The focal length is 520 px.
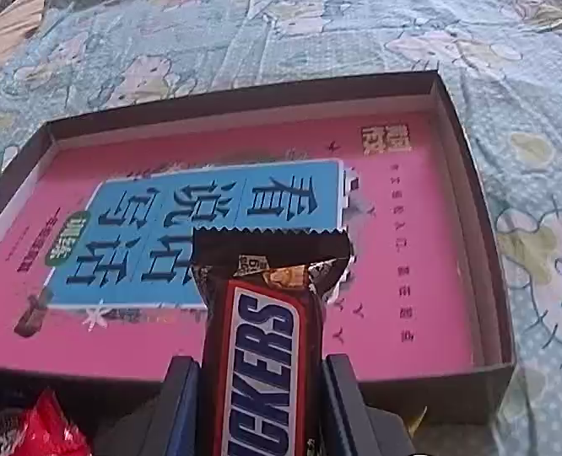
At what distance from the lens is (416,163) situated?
0.299m

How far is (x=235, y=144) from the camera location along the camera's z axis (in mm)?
348

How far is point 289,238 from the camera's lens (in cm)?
13.7

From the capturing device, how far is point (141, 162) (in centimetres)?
35.7

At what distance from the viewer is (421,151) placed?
308mm

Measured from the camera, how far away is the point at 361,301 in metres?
0.231

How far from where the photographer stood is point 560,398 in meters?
0.178

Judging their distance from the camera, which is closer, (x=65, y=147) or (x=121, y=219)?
(x=121, y=219)

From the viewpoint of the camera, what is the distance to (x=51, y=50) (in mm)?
585

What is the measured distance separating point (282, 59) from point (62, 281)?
27.1cm

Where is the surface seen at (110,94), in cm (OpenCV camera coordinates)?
(-15.9, -12.5, 45.5)

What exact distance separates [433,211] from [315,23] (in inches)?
11.60

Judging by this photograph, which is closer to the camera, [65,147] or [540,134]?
[540,134]

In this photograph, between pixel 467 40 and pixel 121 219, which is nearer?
pixel 121 219

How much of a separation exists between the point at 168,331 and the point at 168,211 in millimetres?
92

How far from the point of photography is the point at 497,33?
422 mm

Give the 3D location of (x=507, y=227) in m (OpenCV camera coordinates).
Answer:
(0.120, -0.001, 0.256)

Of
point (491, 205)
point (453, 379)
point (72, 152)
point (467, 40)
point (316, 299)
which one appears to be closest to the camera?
point (316, 299)

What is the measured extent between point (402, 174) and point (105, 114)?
22.6 cm

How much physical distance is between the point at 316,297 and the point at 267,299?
0.012 meters

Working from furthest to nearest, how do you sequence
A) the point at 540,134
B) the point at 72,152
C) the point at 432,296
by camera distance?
the point at 72,152
the point at 540,134
the point at 432,296

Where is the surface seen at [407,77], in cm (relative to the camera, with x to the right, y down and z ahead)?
(8.5, -10.0, 32.8)

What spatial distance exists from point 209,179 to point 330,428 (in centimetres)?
24.4
